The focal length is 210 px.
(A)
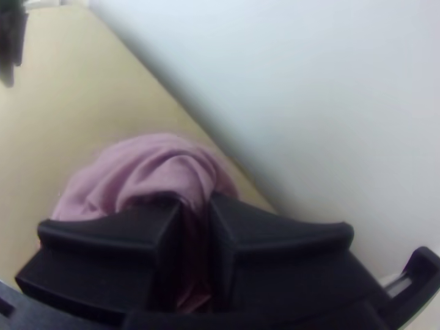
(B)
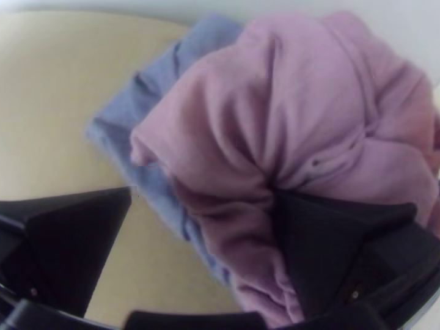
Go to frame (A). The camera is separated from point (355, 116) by 41.9 cm.
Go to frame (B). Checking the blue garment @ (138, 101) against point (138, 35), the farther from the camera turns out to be point (138, 35).
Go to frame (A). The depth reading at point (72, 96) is 29.2 cm.
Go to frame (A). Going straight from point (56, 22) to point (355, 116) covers 82.7 cm.
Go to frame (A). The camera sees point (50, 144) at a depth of 23.4 cm.
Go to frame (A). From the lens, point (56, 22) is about 34.1 cm away.
